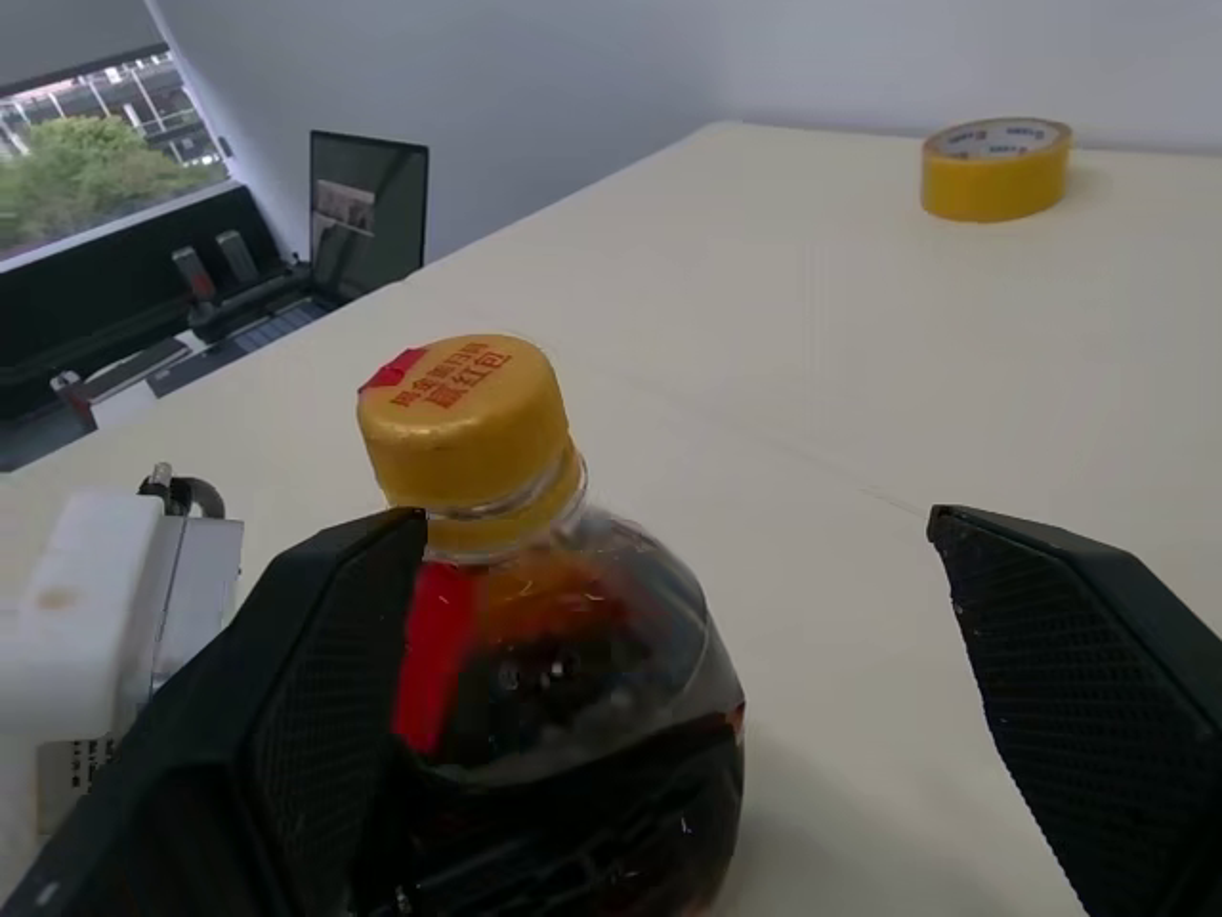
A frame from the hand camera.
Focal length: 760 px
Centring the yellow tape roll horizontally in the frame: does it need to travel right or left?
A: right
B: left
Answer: B
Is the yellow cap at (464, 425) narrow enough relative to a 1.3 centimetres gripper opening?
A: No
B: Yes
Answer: A
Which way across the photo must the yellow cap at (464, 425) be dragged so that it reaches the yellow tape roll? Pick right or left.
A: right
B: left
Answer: A
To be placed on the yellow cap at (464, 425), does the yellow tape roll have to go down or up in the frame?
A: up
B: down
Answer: B
